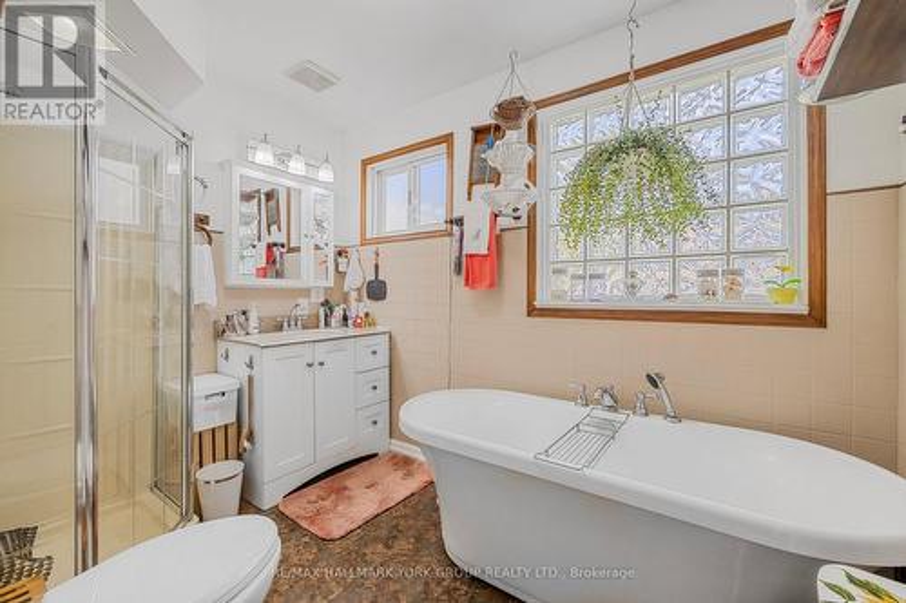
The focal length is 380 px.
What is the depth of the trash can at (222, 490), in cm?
202.3
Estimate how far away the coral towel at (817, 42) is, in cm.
89.5
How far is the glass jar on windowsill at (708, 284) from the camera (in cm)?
195.7
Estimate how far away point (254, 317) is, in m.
2.638
